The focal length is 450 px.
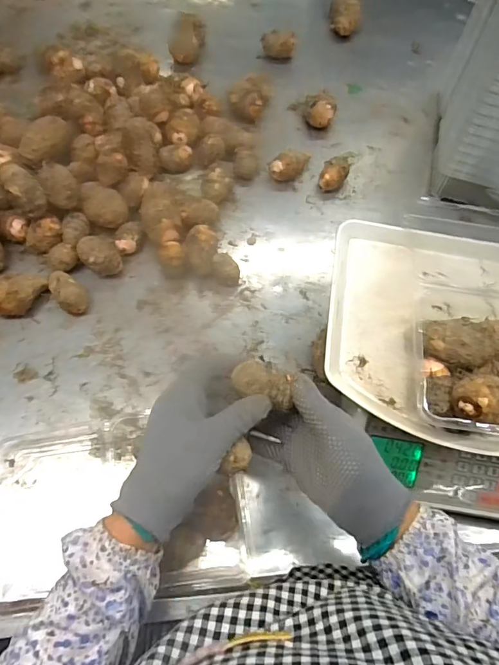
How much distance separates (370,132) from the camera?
751 mm

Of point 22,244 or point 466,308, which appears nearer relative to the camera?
point 466,308

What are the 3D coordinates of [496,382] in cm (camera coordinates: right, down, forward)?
(21.2, 4.3, 38.2)

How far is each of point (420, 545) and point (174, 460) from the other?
0.193 metres

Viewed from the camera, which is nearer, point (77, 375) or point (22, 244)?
point (77, 375)

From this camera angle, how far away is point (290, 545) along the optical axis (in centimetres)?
49.2

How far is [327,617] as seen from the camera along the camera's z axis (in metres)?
0.275

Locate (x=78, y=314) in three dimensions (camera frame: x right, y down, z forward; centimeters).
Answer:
(-21.6, -2.2, 56.1)

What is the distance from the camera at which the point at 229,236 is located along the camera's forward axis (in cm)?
63.1

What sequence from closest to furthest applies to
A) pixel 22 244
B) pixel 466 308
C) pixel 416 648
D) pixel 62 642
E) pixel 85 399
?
pixel 416 648 < pixel 62 642 < pixel 466 308 < pixel 85 399 < pixel 22 244

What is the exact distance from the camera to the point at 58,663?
288 millimetres

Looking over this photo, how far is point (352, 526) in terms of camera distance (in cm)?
35.0

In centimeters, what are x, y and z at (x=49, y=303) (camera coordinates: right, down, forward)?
(-26.0, -3.8, 57.8)

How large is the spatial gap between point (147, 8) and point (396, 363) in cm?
80.7

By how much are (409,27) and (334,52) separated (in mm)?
159

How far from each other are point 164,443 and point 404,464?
10.82 inches

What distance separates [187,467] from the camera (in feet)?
1.091

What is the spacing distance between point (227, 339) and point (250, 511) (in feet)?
0.672

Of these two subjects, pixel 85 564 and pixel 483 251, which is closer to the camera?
pixel 85 564

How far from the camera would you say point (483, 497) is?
1.594 feet

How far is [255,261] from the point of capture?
2.042ft

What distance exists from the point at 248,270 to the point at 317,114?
1.011 feet

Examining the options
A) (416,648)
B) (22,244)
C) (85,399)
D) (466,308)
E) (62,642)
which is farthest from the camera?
(22,244)
